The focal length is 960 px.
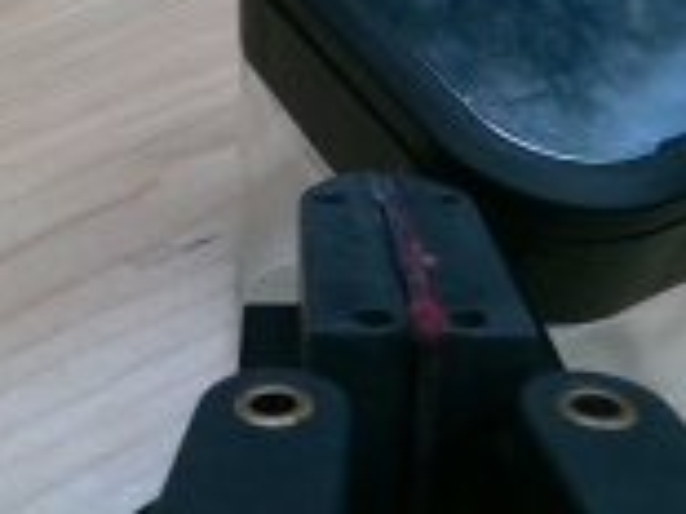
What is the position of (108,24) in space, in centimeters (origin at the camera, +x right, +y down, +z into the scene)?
(-6.2, -6.1, 24.7)

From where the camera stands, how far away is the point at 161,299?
189 millimetres

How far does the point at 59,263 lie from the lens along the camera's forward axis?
19.2 centimetres

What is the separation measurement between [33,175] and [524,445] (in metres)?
0.161

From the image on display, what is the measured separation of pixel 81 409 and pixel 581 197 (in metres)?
0.110

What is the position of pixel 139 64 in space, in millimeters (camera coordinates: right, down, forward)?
(-51, -48, 237)

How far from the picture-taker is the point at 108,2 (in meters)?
0.253

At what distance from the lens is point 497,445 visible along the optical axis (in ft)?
0.262

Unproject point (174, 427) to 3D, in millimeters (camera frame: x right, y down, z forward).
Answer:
(-30, 30, 171)

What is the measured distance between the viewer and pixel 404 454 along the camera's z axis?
8.1 centimetres

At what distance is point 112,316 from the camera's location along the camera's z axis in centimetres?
18.5

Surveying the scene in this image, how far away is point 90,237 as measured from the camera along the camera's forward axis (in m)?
0.198

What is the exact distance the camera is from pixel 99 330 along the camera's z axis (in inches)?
7.19

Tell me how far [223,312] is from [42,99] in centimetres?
7.7

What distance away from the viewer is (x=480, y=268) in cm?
8.6
